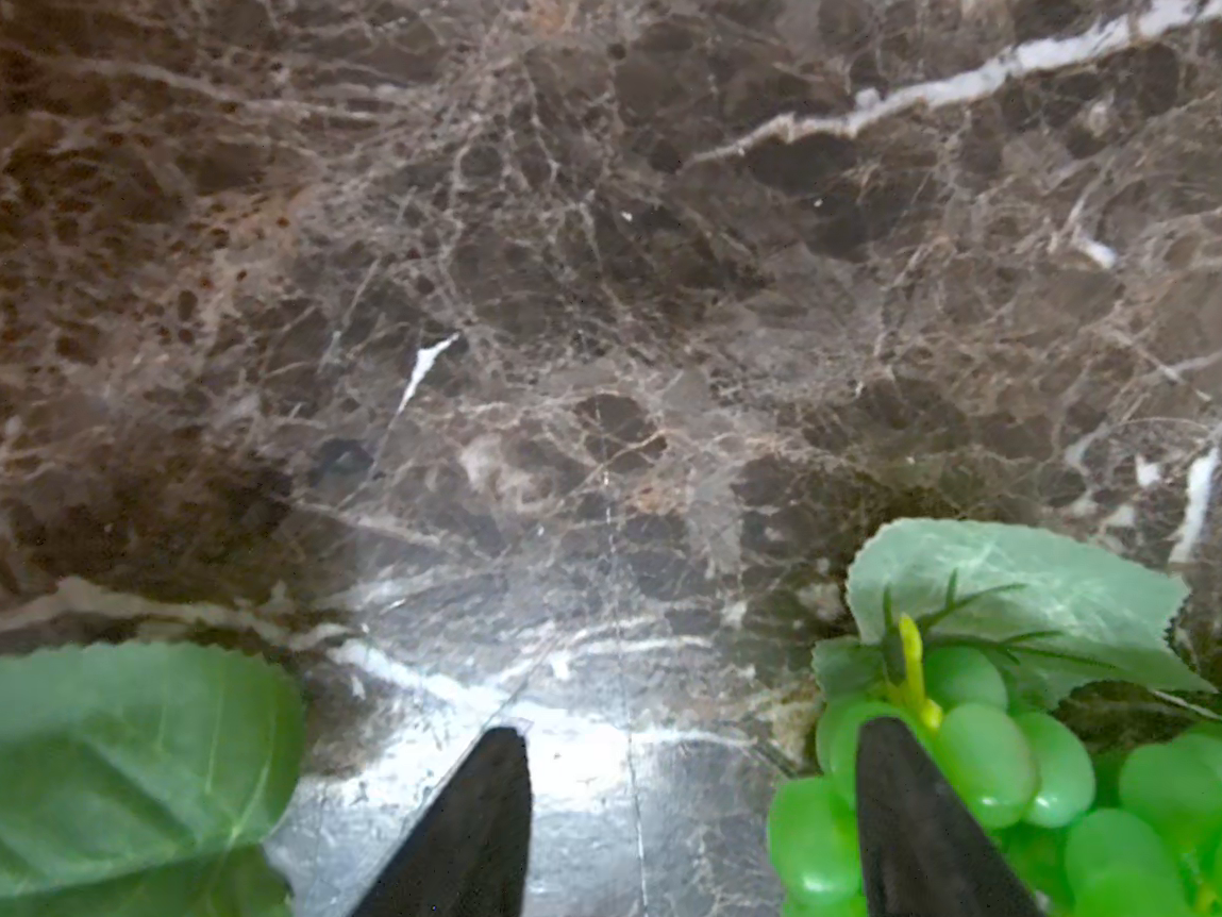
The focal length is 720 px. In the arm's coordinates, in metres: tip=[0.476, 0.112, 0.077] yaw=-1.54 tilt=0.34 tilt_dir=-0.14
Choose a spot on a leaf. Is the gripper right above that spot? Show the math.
Leaf: pixel (47, 857)
Going straight down, the gripper lands at: (669, 562)
Gap right in the picture ≈ -0.102 m
Gap up in the picture ≈ -0.029 m
Picture right, in the arm's axes = (cos(yaw), sin(yaw)) = (cos(-1.54), sin(-1.54)) = (0.031, -1.000)
Picture up, in the arm's axes = (-sin(yaw), cos(yaw)) = (1.000, 0.031)
Move = gap right · picture right + gap up · picture up = -0.102 · (0.031, -1.000) + (-0.029) · (1.000, 0.031) = (-0.032, 0.101) m
Target = tip + move = (0.476, 0.112) + (-0.032, 0.101) = (0.444, 0.213) m
Distance to move = √((-0.032)² + 0.101²) = 0.106 m
Lined up (within 0.02 m)? 0.106 ≥ 0.02, so no
